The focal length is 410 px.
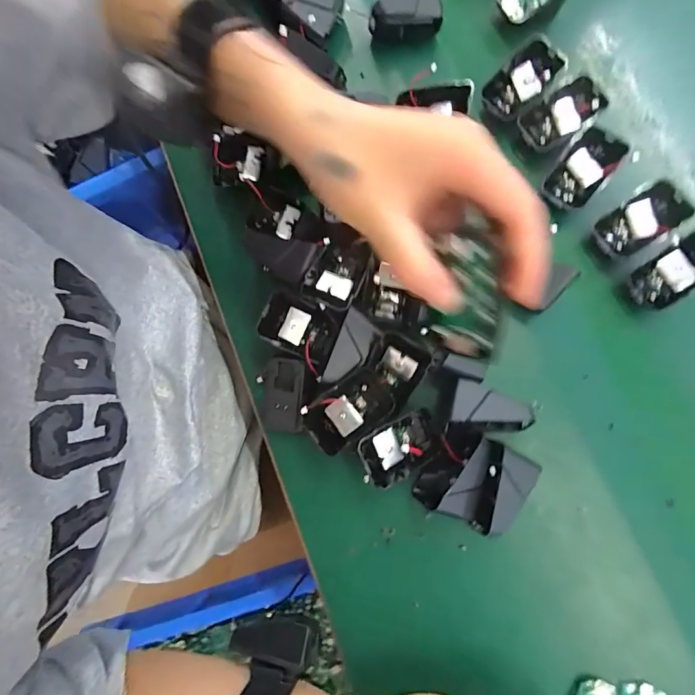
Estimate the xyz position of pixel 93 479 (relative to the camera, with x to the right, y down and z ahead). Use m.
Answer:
(-0.162, 0.084, 0.261)

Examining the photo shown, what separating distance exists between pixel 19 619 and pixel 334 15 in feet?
1.709

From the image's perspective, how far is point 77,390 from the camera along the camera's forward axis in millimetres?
251

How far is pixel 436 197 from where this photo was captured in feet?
0.613

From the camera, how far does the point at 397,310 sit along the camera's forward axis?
14.08 inches

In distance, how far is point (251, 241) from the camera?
14.53 inches

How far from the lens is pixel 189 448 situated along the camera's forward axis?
1.196 feet

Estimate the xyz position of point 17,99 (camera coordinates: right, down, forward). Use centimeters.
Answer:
(-18.5, -13.9, 23.0)

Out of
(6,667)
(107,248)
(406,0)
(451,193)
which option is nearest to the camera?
(451,193)

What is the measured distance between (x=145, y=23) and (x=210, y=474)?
0.359m

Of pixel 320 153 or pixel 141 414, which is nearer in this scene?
pixel 320 153

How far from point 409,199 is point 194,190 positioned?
0.291 meters

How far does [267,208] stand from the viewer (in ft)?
1.230

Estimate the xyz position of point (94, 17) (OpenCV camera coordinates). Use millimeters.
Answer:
(-149, -194, 242)

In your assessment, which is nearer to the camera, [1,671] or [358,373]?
[1,671]

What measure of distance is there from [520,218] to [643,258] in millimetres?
243

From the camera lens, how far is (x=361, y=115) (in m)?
0.194

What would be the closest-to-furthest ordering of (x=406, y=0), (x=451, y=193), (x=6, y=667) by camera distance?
(x=451, y=193)
(x=6, y=667)
(x=406, y=0)

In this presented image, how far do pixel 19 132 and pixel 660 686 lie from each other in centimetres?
56.8

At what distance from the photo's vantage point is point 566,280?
32.2 centimetres

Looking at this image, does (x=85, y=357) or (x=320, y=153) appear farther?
(x=85, y=357)

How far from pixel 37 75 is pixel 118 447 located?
23.0cm

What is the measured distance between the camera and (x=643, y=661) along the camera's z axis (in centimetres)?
30.9
